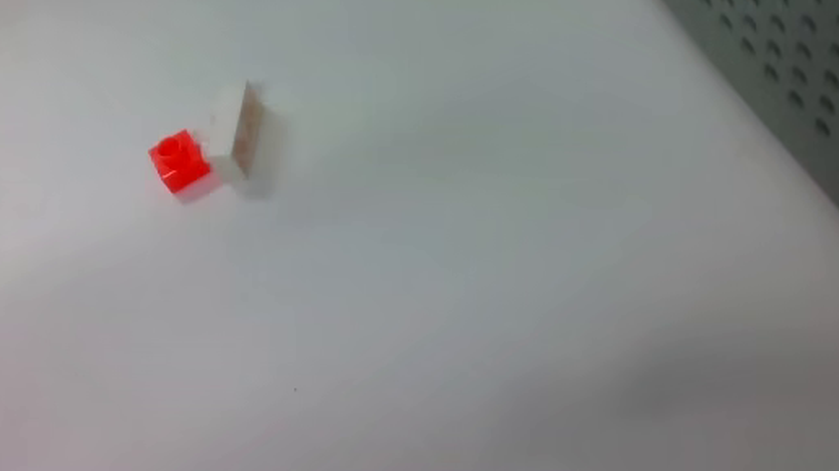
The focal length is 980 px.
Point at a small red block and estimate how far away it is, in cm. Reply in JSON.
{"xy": [179, 161], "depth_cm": 33.4}
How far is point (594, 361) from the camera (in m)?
0.27
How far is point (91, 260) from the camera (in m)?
0.33
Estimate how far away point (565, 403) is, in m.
0.26
